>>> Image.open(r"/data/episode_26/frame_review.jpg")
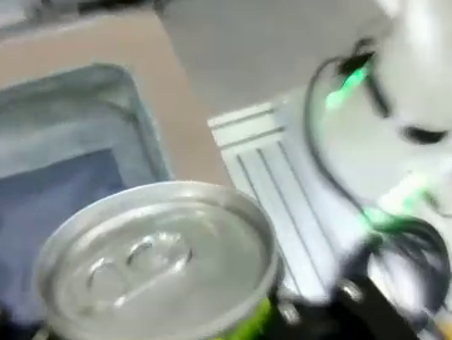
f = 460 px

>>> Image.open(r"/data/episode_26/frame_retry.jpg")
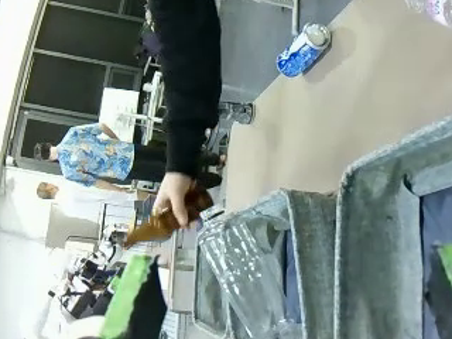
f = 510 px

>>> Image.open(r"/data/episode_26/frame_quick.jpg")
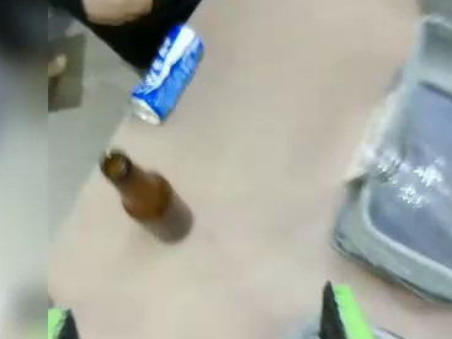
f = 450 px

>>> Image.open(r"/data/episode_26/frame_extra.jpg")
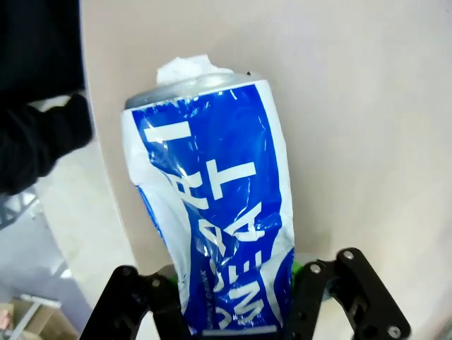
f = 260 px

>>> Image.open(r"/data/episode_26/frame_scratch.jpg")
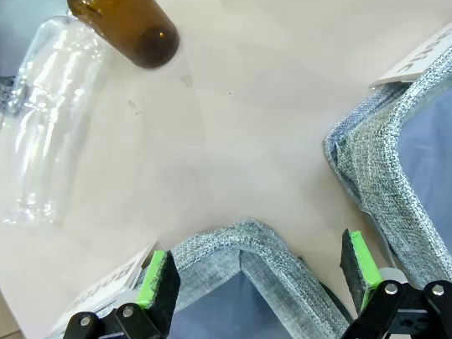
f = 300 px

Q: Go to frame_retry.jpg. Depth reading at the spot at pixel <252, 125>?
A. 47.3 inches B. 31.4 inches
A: A.
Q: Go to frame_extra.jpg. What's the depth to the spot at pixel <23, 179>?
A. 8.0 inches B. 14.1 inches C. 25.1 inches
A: A.
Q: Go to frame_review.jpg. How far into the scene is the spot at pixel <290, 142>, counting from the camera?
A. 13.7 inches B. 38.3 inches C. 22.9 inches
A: C.
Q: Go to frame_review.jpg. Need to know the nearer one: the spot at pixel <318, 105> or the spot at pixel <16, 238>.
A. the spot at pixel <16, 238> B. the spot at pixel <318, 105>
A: A.
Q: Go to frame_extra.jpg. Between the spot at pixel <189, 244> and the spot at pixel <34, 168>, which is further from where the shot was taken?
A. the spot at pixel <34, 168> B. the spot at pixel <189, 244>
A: A.
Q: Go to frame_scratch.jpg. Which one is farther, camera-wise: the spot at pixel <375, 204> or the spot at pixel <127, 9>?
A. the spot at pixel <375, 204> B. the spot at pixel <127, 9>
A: B.
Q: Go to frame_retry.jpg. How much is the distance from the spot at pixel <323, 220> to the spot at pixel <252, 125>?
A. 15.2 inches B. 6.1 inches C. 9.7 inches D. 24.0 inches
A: D.
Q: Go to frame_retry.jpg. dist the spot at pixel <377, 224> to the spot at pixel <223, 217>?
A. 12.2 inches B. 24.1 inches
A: A.
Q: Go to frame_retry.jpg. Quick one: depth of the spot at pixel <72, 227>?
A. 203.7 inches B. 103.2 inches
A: A.
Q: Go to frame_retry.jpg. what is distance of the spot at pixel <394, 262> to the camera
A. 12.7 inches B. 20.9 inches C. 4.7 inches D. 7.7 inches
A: B.
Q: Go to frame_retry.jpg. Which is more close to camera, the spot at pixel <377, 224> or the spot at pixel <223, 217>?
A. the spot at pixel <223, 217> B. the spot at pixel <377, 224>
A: B.
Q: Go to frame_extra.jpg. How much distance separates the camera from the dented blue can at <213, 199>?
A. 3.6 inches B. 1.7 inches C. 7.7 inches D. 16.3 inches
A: A.
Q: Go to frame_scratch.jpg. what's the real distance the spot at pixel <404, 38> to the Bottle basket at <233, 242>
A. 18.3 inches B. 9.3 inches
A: B.
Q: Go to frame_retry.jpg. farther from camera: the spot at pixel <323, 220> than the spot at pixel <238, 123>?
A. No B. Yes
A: A.
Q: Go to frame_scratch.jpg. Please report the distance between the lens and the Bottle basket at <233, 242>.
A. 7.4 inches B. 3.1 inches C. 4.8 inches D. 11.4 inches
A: A.
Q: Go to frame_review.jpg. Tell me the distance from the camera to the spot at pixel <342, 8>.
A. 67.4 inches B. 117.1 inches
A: A.
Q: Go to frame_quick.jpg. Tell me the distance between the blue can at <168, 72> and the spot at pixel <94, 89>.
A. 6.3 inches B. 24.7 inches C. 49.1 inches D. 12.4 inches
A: C.
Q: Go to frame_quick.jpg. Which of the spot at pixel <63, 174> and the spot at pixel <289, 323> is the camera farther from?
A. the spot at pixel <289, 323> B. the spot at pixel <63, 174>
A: B.
